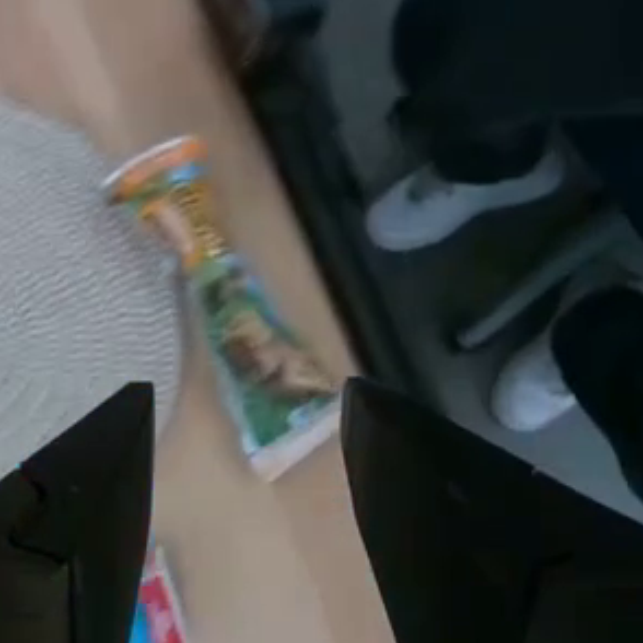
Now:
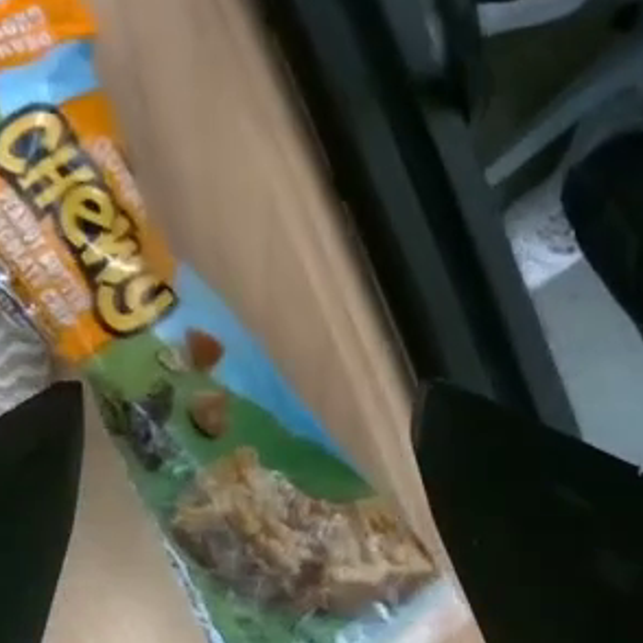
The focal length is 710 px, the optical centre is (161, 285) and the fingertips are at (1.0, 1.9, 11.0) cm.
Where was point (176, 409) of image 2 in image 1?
[224, 288]
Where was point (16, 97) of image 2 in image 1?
[180, 176]
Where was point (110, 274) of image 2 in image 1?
[205, 236]
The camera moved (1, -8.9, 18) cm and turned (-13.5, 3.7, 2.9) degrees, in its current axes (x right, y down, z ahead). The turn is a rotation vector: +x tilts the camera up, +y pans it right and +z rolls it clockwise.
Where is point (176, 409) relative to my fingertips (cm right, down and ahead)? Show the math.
Match in image 1: (224, 288)
Lens distortion: small
Without the rotation = (224, 288) rotated by (13.5, -3.7, -2.9) degrees = (175, 116)
Disparity in y = 116 - 409 = -293 px
Pixels from centre = 116 - 285 = -169 px
Depth = (focal length × move down - pixels from centre × move ahead) / disparity = (710 × (-8.9) - (-169) × 18) / (-293) = (-6319 - (-3042)) / (-293) = -3277 / (-293) = 11.2 cm
Right of the camera = (x - centre x) × depth / focal length = (176 - 161) × 11.2 / 710 = 0.2 cm
Down from the camera = (y - centre y) × depth / focal length = (409 - 285) × 11.2 / 710 = 2.0 cm
From the fingertips = (right, down, depth) - fingertips = (0.2, 2.0, 11.2) - (1.0, 1.9, 11.0) = (-0.8, 0.1, 0.2) cm
Is that point where the fingertips would close? yes
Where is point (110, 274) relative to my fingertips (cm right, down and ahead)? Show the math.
Match in image 1: (205, 236)
Lens distortion: small
Without the rotation = (205, 236) rotated by (13.5, -3.7, -2.9) degrees = (153, 61)
Disparity in y = 61 - 274 = -213 px
Pixels from centre = 61 - 285 = -224 px
Depth = (focal length × move down - pixels from centre × move ahead) / disparity = (710 × (-8.9) - (-224) × 18) / (-213) = (-6319 - (-4032)) / (-213) = -2287 / (-213) = 10.7 cm
Right of the camera = (x - centre x) × depth / focal length = (110 - 161) × 10.7 / 710 = -0.8 cm
Down from the camera = (y - centre y) × depth / focal length = (274 - 285) × 10.7 / 710 = -0.2 cm
From the fingertips = (right, down, depth) - fingertips = (-0.8, -0.2, 10.7) - (1.0, 1.9, 11.0) = (-1.8, -2.1, -0.3) cm
Is that point where the fingertips would close? no
